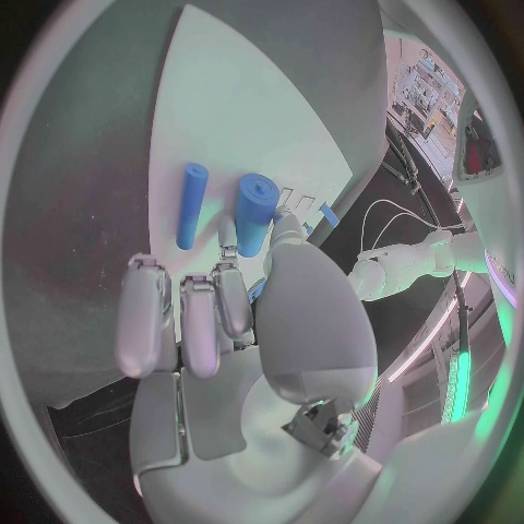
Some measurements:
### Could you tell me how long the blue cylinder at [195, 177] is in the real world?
4.7 centimetres

